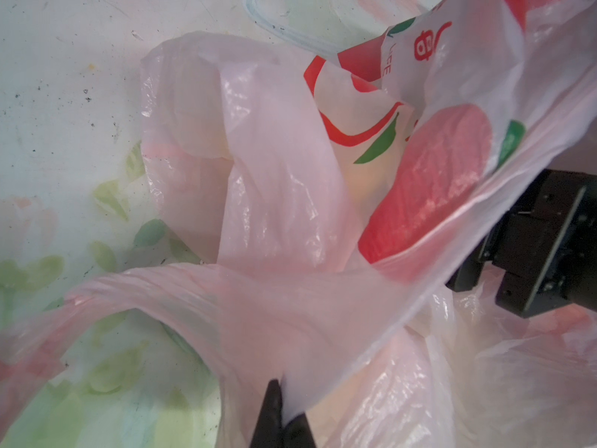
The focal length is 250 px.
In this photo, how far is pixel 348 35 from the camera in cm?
29.8

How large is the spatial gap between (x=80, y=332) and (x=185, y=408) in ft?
0.271

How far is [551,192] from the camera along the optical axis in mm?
98

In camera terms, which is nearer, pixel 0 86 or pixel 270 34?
pixel 0 86

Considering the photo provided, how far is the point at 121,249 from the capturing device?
0.548 feet

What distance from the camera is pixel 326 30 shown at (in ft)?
0.945

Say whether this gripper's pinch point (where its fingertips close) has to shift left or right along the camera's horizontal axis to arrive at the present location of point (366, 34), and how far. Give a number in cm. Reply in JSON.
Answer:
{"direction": "right", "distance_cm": 8.3}

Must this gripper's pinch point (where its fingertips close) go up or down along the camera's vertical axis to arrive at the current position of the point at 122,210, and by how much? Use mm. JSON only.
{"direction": "up", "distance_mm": 67}

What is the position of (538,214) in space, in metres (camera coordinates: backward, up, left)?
(-0.100, 0.003, -0.088)

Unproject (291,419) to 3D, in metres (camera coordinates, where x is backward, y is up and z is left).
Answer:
(-0.068, -0.052, 0.002)

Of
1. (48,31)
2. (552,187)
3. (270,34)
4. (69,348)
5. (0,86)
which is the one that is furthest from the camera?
(270,34)

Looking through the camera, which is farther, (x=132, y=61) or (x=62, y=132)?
(x=132, y=61)

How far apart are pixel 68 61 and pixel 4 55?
0.037 meters

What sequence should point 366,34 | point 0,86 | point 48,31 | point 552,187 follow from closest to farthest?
point 552,187 < point 0,86 < point 48,31 < point 366,34

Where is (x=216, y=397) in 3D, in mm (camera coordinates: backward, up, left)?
(-165, -115, 58)

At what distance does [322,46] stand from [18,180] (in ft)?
0.937

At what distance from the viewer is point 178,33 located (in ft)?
0.734

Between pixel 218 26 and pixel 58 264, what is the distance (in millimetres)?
230

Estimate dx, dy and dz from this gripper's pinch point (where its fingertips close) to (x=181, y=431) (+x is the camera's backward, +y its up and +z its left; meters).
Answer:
(-0.064, -0.072, 0.071)

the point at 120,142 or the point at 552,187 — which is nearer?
the point at 552,187

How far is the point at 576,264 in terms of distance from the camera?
106 millimetres

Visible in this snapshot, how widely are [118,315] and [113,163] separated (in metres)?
0.103

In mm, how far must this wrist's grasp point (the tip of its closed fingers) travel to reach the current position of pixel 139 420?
127

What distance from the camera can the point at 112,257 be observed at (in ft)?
0.538

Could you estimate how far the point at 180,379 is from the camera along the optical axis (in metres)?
0.160

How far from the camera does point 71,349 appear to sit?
0.471 ft

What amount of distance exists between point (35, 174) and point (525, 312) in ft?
0.933
